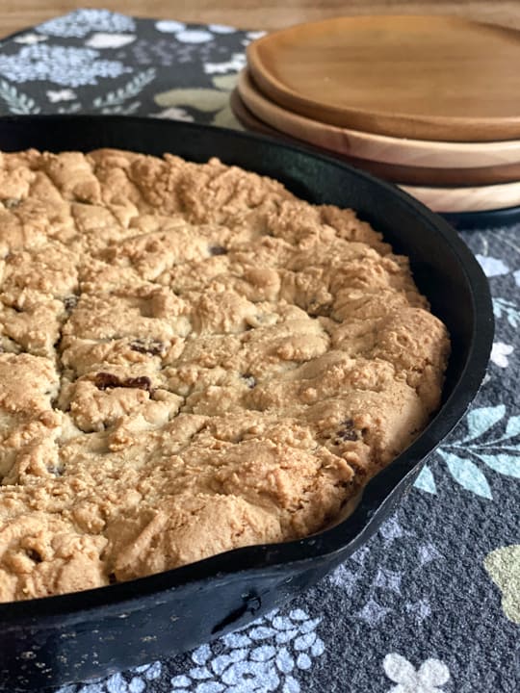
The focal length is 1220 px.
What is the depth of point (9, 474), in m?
0.438
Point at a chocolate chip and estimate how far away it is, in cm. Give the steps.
Position in the image: (117, 382)
Opposite edges: (93, 380), (150, 384)
Size in pixels = sqrt((150 - 93)**2 + (384 - 380)**2) = 57 px
Physical size ~ 2.2 cm
Distance = focal length * physical size / size in pixels = 1220 * 2.2 / 57 = 47.1 cm
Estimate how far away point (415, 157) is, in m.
0.616
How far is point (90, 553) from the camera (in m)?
0.403
